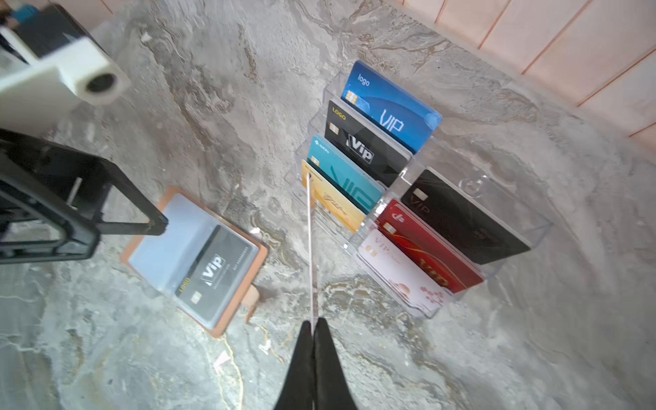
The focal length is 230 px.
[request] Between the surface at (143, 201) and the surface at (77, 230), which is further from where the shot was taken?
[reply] The surface at (143, 201).
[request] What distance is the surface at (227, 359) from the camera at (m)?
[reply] Approx. 0.248 m.
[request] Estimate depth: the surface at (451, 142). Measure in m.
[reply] Approx. 0.288 m.
